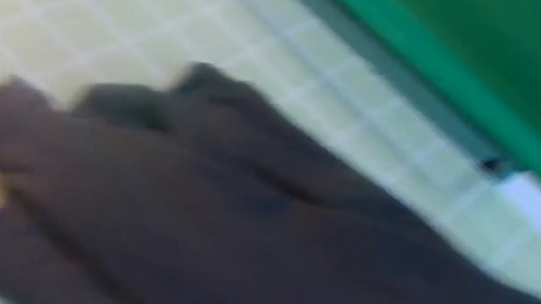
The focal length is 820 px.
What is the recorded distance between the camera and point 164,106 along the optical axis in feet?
1.92

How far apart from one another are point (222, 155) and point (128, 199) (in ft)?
0.30

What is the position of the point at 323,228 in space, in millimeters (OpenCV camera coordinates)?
(32, 46, 493)

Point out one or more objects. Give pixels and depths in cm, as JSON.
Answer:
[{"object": "shirt", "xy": [281, 276], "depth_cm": 45.6}]

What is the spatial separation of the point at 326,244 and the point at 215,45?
252mm

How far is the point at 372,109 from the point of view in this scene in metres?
0.68

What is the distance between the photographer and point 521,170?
66.7 centimetres

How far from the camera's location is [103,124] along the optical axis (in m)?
0.55

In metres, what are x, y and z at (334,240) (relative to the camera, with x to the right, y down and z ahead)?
(0.038, 0.053, 0.488)

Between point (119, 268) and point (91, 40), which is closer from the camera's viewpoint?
point (119, 268)

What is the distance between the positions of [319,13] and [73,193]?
33.3 centimetres

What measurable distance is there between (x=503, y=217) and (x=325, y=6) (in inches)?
10.02

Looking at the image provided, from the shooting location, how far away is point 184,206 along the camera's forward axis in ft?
1.59

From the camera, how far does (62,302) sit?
45.8 centimetres

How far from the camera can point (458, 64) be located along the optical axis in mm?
698

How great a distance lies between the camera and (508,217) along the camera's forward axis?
2.060 feet

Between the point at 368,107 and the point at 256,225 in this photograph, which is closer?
the point at 256,225

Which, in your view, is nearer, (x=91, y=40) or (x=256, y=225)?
(x=256, y=225)
